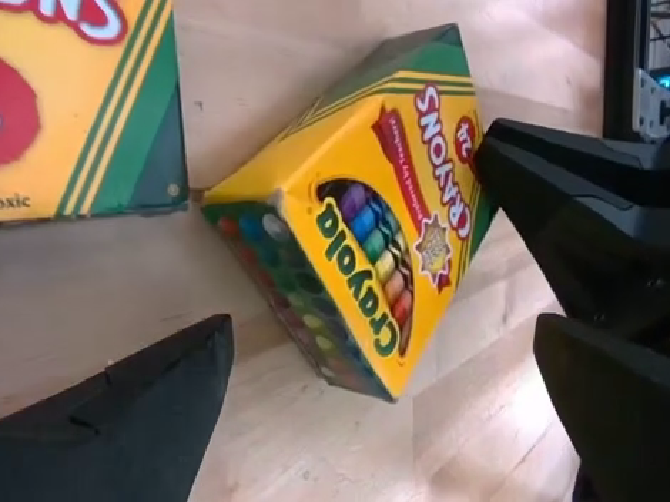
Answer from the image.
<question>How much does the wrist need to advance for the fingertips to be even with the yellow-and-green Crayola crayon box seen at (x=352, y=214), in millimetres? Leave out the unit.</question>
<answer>17</answer>
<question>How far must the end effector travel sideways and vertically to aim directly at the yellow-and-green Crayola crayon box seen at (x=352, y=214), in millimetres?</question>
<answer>left: 8; up: 24</answer>
